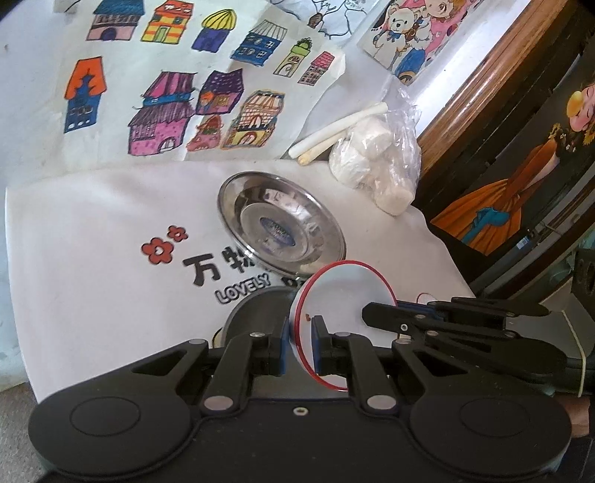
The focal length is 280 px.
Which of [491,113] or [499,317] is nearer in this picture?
[499,317]

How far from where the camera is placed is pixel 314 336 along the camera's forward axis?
124 millimetres

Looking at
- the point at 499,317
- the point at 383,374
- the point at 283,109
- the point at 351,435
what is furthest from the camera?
the point at 283,109

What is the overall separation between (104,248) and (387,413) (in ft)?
0.836

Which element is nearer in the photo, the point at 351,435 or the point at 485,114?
the point at 351,435

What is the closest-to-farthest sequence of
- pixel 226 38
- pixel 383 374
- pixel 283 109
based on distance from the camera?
pixel 383 374
pixel 226 38
pixel 283 109

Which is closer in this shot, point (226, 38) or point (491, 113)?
point (226, 38)

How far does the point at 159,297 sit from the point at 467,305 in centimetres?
25.3

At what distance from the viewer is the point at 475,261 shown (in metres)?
1.281

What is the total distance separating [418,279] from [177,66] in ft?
1.620

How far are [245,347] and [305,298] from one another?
0.248 ft

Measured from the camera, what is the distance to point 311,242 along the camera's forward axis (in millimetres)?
354

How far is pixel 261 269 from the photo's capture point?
0.981 feet

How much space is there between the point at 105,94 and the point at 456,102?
27.78 inches

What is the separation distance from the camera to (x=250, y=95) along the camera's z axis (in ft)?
1.057

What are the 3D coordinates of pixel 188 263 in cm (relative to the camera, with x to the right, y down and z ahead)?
(-10.7, 0.7, 25.3)

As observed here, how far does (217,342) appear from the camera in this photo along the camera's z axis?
8.67 inches

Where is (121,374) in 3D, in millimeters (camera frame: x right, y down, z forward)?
(-51, 34, 62)

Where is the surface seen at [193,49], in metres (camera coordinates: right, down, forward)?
(-0.110, -0.214, 0.214)

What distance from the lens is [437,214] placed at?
0.950 metres

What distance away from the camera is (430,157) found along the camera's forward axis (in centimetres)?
62.4

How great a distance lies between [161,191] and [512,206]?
131.2 cm

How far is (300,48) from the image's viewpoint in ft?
0.956
